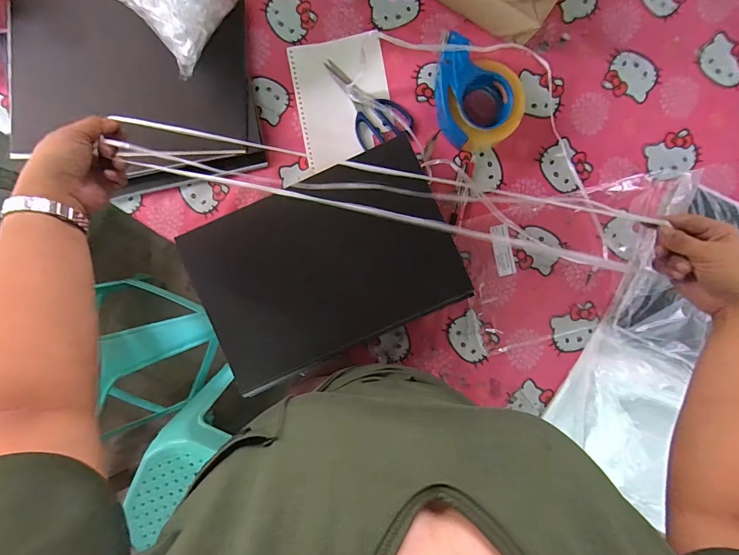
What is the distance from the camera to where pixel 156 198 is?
59.4 cm

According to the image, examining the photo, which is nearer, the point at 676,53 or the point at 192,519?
the point at 192,519

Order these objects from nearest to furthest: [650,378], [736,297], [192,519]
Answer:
[192,519] < [736,297] < [650,378]

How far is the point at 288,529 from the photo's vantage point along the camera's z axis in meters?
0.171

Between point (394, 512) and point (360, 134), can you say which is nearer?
point (394, 512)

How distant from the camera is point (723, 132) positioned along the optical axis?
0.576 metres

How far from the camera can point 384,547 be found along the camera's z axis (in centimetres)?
17.0

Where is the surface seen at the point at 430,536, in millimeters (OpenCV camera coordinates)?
(32, 135, 188)

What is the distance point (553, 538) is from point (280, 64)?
2.231ft

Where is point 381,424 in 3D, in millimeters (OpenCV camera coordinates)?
(8, 96, 237)

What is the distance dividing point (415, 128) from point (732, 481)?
1.808 feet

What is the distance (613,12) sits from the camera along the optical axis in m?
0.569

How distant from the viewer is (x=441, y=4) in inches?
23.04

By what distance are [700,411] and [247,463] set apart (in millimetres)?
412

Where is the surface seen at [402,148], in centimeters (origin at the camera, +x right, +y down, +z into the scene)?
(4.9, -19.6, 54.6)

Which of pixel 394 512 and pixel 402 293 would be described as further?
pixel 402 293

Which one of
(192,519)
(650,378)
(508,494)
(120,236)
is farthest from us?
(120,236)

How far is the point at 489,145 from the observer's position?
0.582 metres

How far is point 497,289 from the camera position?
596mm

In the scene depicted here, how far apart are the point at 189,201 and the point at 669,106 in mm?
794

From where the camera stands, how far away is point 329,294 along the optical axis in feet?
2.052

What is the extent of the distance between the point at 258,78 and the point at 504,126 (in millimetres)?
405

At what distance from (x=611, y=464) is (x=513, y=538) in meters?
0.546
